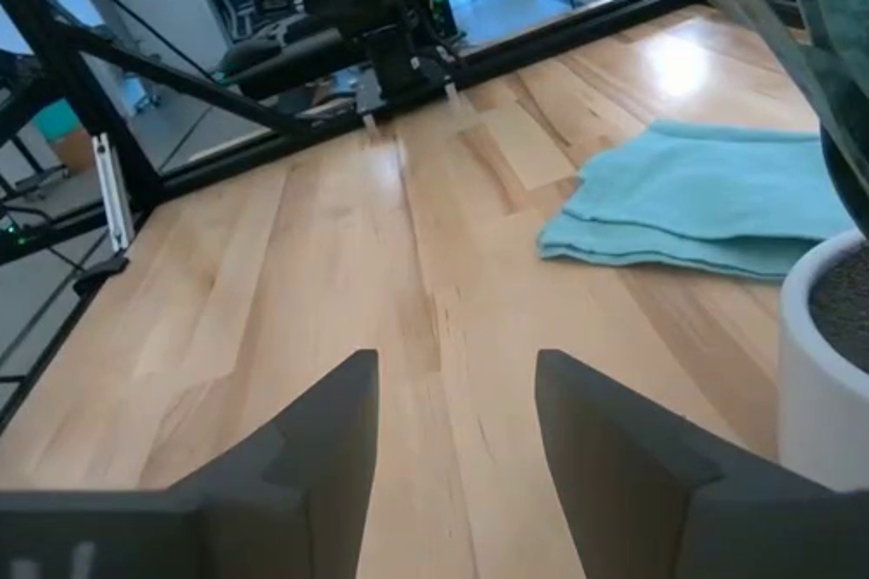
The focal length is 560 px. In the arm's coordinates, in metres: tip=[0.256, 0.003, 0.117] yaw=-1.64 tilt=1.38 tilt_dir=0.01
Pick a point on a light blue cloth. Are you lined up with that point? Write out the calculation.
Light blue cloth: pixel (705, 197)
Going straight down, the gripper lands: below the image
Error right in the image ~ 0.130 m
Error up in the image ~ 0.224 m
Image right, in the arm's axes = (cos(yaw), sin(yaw)) = (cos(-1.64), sin(-1.64)) = (-0.069, -0.998)
Image up, in the arm's axes = (-sin(yaw), cos(yaw)) = (0.998, -0.069)
Move = error right * image right + error up * image up = 0.130 * (-0.069, -0.998) + 0.224 * (0.998, -0.069) = (0.215, -0.145) m
New position = tip + move = (0.256, 0.003) + (0.215, -0.145) = (0.471, -0.142) m
Distance to move = sqrt(0.215**2 + (-0.145)**2) = 0.259 m
Lined up (within 0.02 m)? 0.259 >= 0.02, so no
